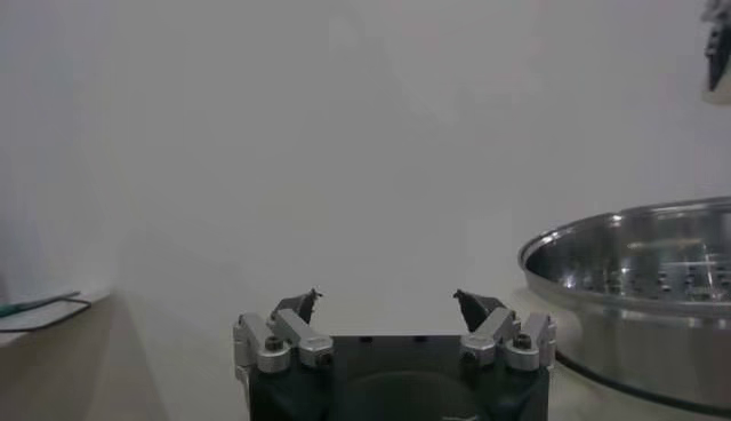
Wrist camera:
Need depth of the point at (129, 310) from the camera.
About 0.656 m.
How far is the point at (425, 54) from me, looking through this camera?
It's roughly 0.598 m from the lens.
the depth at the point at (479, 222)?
0.642 m from the camera.
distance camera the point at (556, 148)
Roughly 0.622 m.
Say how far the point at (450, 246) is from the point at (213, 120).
My estimate is 0.447 m.
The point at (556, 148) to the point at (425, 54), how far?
I get 0.267 m.
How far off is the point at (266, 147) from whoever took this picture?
About 0.616 m.
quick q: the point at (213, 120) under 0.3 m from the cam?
no
